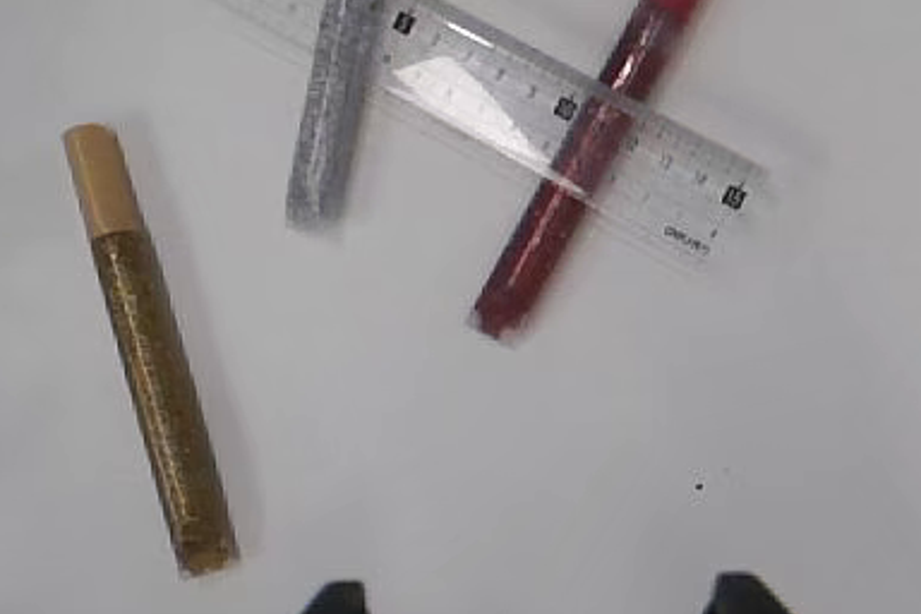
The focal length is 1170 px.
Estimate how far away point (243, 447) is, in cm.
33.5
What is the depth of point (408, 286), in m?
0.329
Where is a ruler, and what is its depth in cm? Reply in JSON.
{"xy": [675, 193], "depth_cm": 30.4}
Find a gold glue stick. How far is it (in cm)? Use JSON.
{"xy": [159, 375], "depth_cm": 32.6}
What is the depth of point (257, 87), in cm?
33.7
